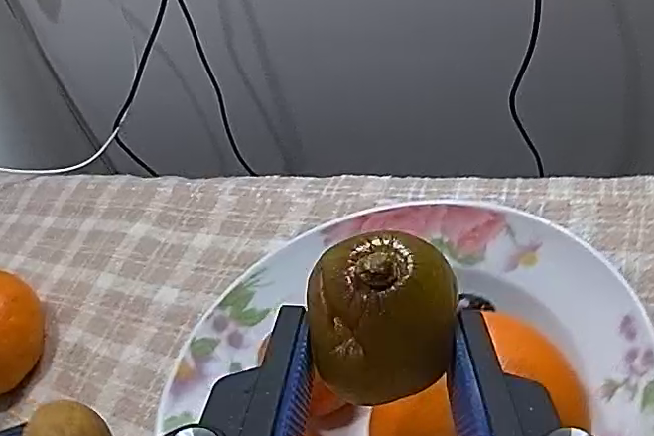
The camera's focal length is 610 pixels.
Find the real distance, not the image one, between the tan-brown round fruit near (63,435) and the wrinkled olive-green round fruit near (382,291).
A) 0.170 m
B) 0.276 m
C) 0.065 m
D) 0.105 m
D) 0.105 m

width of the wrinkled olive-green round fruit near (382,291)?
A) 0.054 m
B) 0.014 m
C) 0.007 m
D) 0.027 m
D) 0.027 m

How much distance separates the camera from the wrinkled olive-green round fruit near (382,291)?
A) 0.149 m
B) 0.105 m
B) 0.105 m

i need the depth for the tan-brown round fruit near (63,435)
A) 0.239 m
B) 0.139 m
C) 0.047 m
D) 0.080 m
B) 0.139 m

